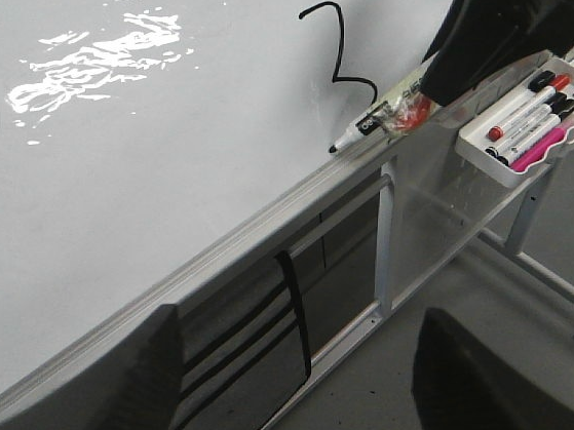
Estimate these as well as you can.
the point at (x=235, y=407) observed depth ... 0.544 meters
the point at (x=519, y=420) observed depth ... 0.071 meters
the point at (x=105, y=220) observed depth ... 0.293 meters
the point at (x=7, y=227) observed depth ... 0.269 meters
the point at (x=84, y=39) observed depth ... 0.275 meters
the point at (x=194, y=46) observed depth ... 0.302 meters
